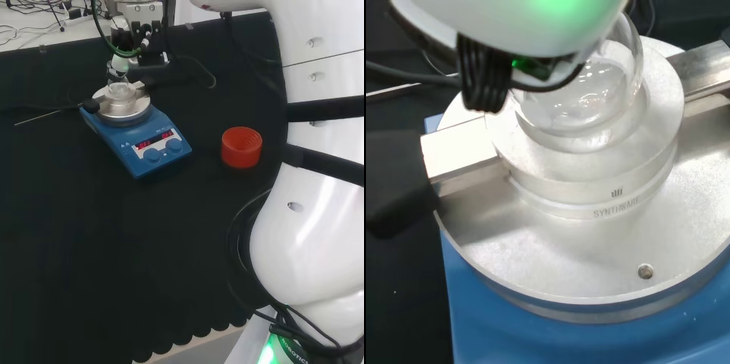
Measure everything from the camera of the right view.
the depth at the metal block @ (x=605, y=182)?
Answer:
Estimated at 165 millimeters.
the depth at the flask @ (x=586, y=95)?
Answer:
Estimated at 152 millimeters.
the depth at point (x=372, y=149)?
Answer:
Estimated at 179 millimeters.
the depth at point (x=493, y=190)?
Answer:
Estimated at 194 millimeters.
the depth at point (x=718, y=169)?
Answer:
Estimated at 189 millimeters.
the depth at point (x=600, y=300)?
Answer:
Estimated at 165 millimeters.
